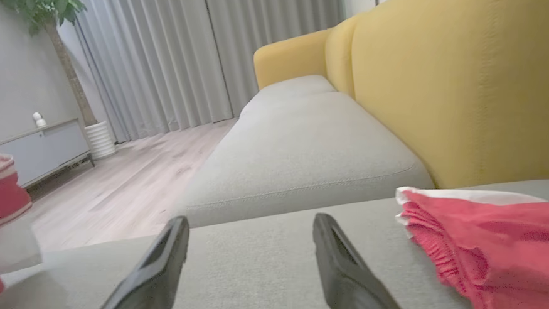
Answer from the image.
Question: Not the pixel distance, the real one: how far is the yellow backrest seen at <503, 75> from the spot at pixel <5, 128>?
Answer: 3.32m

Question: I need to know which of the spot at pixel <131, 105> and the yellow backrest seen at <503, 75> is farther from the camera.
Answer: the spot at pixel <131, 105>

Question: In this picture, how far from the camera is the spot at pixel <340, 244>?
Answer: 0.09m

